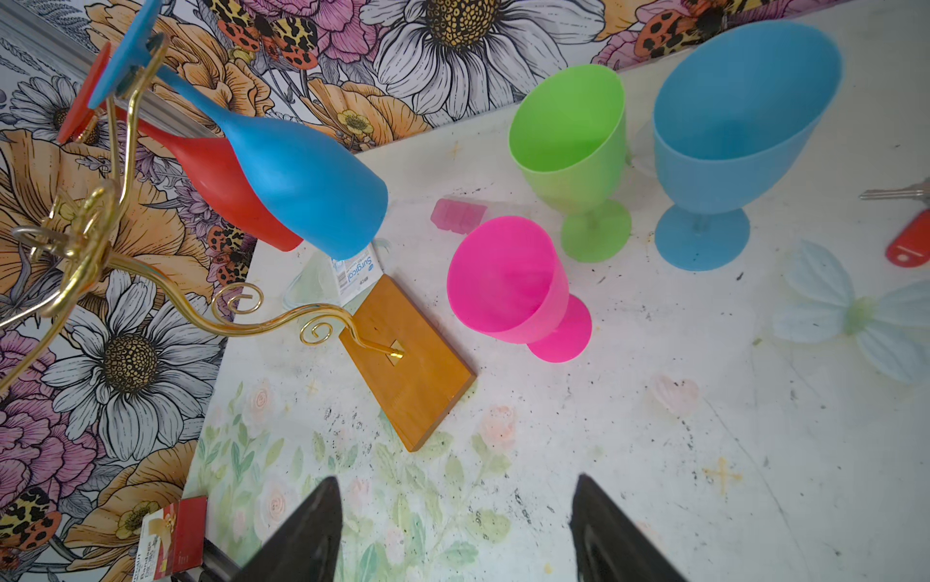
Operator: Estimate how much forward motion is left before the fingertips draw level with the pale butterfly. Measure in inches.
Robot: 8
Operator: You're trying to reach the pale butterfly. Move left or right?
Robot: right
